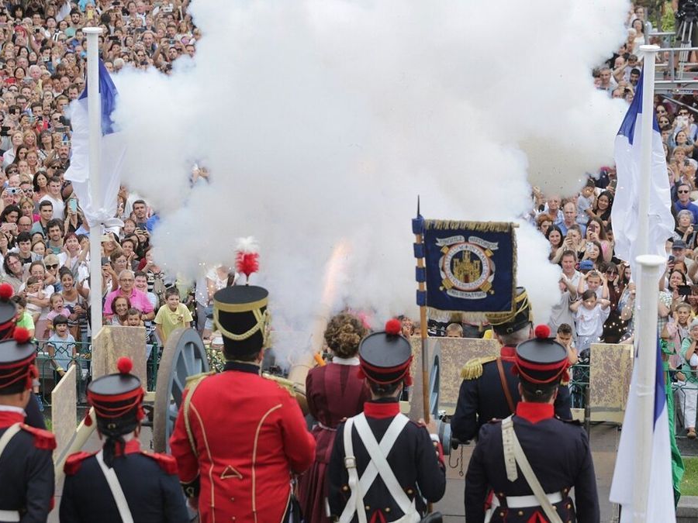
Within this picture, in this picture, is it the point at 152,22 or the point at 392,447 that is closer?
the point at 392,447

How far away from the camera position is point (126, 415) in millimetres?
13489

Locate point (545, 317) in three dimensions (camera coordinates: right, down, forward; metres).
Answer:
(1.64, 0.47, 23.90)

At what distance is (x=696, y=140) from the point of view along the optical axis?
36.3m

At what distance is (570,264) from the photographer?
27.2 metres

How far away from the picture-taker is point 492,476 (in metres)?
14.5

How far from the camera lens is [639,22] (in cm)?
4064

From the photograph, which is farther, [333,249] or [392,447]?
[333,249]

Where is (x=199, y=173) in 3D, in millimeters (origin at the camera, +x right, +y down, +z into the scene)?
(-1182, -700, 22715)

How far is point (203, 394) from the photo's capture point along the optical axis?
14154 mm

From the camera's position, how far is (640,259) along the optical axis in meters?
14.1

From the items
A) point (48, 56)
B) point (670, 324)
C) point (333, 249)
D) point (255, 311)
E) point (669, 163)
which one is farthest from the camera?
point (48, 56)

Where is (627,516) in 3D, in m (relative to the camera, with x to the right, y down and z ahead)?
(1.51, 1.38, 15.57)

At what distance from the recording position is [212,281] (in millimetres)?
24496

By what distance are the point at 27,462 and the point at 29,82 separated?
28876mm

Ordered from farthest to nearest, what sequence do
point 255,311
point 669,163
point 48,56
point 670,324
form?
point 48,56, point 669,163, point 670,324, point 255,311

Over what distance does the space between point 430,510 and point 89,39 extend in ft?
26.1

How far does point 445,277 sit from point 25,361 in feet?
11.4

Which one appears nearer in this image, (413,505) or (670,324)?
(413,505)

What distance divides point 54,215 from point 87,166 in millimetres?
9376

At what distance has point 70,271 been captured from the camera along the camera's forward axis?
1122 inches

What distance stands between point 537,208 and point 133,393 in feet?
56.8

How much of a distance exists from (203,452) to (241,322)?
2.31ft
